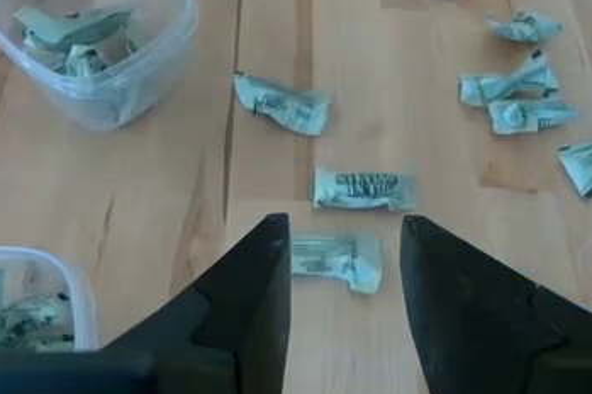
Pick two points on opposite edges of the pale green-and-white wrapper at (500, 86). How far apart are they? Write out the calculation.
True size: about 5.5 cm
Edge pixels: (462, 100), (550, 69)
Apparent size = sqrt((550 - 462)^2 + (100 - 69)^2) = 93 px
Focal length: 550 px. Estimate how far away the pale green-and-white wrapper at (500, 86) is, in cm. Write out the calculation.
Distance from the camera = focal length * true size / apparent size = 550 * 5.5 / 93 = 32.5 cm
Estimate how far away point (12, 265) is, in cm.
24.5
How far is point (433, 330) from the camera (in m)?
0.087
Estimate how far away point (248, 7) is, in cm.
33.4
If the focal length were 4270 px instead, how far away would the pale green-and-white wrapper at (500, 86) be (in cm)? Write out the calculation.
Distance from the camera = focal length * true size / apparent size = 4270 * 5.5 / 93 = 252.5 cm
